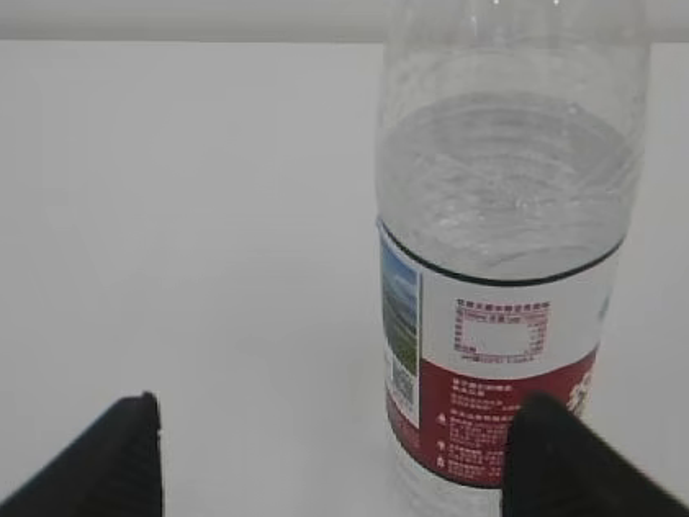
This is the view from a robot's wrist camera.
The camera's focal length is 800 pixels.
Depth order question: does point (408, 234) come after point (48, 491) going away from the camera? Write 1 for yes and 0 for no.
1

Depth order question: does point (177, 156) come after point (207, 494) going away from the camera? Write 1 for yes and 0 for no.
1

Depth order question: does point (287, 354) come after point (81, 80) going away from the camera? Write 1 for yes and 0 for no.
0

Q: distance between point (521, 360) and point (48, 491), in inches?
About 5.4 inches

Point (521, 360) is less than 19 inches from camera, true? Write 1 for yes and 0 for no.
1

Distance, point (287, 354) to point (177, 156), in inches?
About 6.1 inches

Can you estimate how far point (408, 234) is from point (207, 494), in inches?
About 5.8 inches

